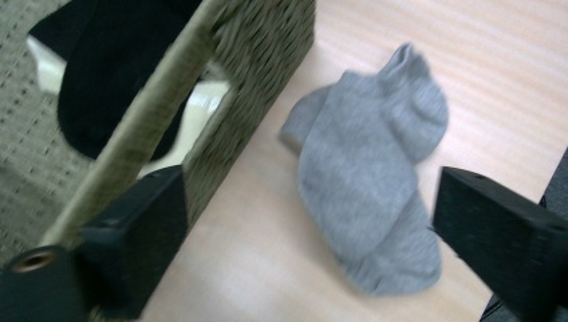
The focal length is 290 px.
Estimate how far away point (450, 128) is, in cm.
20.6
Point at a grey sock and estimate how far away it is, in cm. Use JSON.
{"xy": [367, 124], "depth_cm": 20.8}
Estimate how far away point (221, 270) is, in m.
0.202
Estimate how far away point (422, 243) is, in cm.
19.1
